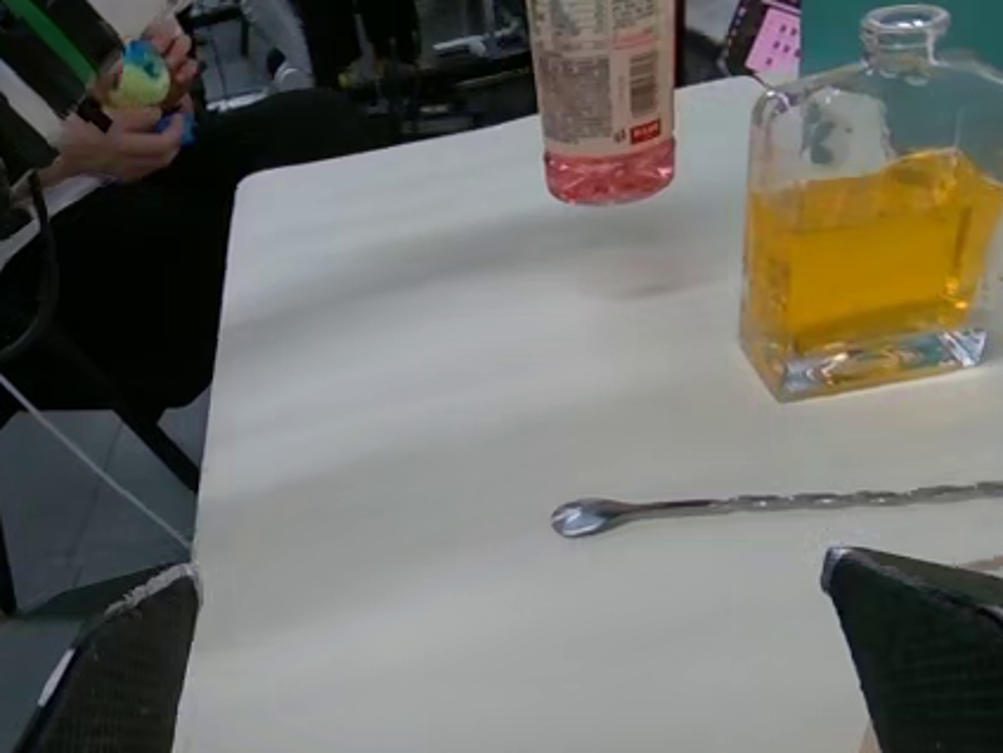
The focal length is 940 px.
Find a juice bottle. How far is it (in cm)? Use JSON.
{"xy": [602, 13], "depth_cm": 40.7}
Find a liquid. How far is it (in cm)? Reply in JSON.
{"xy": [859, 261], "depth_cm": 36.1}
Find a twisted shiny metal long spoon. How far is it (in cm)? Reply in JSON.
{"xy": [597, 515], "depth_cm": 36.1}
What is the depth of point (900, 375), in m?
0.394
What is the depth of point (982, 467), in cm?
35.2
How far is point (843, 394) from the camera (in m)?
0.397
